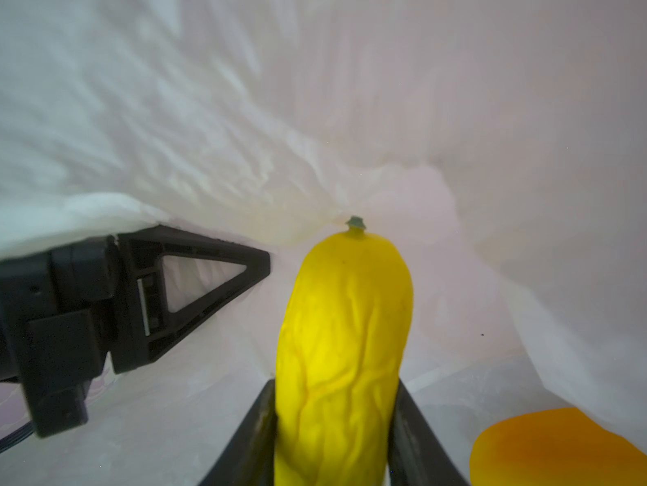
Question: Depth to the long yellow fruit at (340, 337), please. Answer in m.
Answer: 0.069 metres

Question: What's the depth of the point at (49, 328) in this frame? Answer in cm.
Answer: 9.8 centimetres

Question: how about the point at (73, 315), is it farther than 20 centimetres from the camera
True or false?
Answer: false

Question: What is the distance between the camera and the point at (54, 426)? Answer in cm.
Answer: 10.5 centimetres

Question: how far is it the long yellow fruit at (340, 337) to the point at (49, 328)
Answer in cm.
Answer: 10.3 centimetres

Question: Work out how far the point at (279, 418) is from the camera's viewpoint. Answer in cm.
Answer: 7.3 centimetres

